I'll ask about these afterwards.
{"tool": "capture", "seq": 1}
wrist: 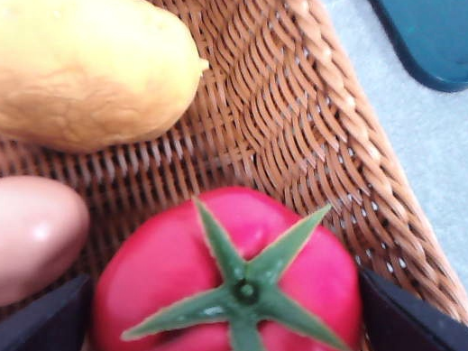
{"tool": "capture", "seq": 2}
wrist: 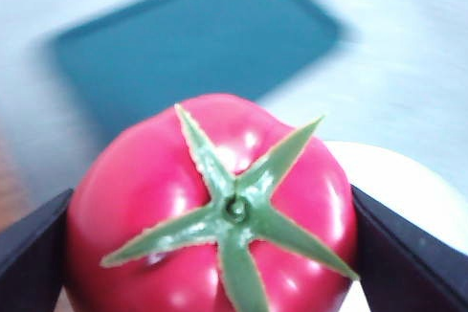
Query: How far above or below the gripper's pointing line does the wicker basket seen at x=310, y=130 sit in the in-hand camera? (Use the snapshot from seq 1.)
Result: I'd say 3 centimeters up.
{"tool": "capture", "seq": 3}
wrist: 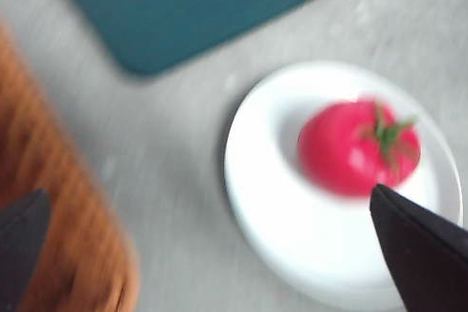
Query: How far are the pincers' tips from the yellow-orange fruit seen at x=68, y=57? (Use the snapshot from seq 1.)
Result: I'd put it at 9 centimeters.
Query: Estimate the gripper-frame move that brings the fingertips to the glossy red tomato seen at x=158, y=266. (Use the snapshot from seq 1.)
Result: Move 2 centimeters to the left, 1 centimeter up and 1 centimeter back.
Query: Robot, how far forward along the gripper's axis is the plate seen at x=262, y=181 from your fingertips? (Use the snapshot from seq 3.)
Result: 18 centimeters forward.
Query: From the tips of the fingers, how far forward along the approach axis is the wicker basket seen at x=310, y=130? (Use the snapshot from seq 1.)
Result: 5 centimeters from the fingertips.
